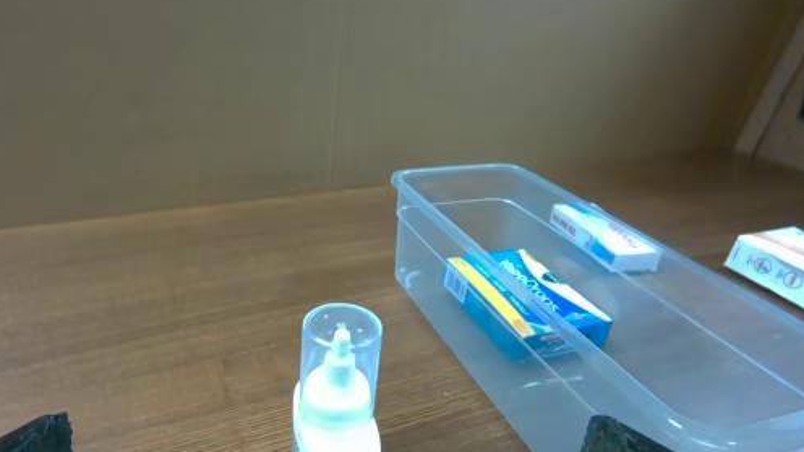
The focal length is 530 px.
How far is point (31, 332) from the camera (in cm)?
40.4
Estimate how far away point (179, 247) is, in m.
0.53
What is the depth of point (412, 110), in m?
0.65
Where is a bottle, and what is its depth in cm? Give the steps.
Location: (341, 334)
Edges: (294, 424), (376, 425)
Span in pixels = √((376 − 294)² + (425 − 424)²) = 82 px
Actual span ≈ 3.1 cm
Distance from the camera = focal length × actual span ÷ span in pixels = 530 × 3.1 ÷ 82 = 20.0 cm
